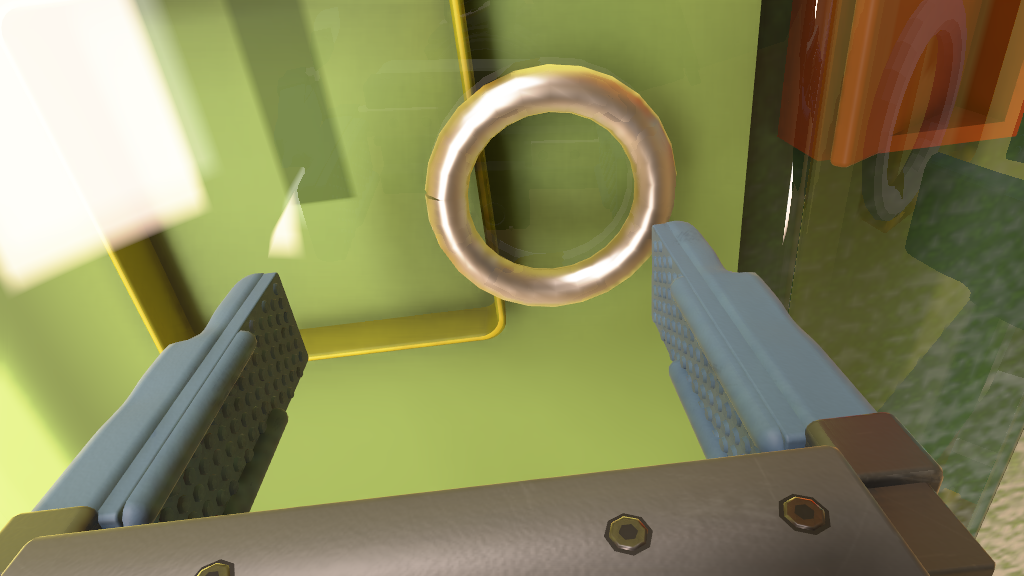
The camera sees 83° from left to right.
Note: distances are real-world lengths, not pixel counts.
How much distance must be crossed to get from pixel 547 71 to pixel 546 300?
6.6 cm

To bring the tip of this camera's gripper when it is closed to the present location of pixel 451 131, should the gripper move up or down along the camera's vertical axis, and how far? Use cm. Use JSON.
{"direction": "up", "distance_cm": 4.3}

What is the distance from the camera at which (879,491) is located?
71mm

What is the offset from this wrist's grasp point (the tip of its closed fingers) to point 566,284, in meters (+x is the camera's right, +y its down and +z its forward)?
(0.027, -0.003, 0.021)

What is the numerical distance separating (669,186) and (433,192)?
0.065m

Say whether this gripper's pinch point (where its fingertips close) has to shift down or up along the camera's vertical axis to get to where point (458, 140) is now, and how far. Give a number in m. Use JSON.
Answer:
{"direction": "up", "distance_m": 0.040}

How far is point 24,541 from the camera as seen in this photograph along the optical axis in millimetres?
78

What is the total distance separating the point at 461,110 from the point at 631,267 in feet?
0.219

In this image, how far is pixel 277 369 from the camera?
140 millimetres

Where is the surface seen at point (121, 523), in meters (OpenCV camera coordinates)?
(-0.056, 0.034, 0.083)

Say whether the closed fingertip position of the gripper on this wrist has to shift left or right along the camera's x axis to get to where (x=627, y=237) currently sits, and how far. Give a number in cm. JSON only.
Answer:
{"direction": "right", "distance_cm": 4.4}

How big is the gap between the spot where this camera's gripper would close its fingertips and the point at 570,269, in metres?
0.038

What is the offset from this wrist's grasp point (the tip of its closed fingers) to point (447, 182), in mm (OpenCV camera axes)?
(-7, -30, 3)

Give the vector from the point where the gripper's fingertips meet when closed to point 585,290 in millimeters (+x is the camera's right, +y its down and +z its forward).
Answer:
(33, -1, 22)

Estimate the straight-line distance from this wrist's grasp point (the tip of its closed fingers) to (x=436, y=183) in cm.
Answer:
3.2

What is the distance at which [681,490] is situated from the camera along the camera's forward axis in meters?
0.062

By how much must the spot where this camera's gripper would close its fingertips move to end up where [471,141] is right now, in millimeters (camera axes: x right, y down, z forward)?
(0, -40, -2)

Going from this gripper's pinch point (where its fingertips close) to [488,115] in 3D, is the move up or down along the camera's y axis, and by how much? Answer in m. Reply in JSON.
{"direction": "up", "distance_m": 0.046}

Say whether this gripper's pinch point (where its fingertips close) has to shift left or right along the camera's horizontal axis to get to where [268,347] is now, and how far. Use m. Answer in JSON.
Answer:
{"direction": "left", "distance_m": 0.047}

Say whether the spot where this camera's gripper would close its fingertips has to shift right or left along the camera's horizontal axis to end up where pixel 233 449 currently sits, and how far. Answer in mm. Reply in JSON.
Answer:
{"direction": "left", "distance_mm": 44}
